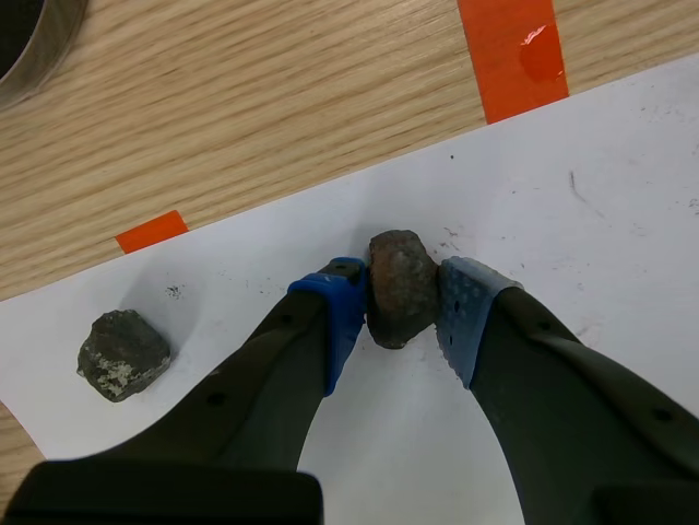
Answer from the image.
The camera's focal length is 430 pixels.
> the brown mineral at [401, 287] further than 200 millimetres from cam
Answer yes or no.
no
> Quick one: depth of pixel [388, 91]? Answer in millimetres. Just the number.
105
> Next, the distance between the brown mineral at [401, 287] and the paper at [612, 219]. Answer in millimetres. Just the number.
59
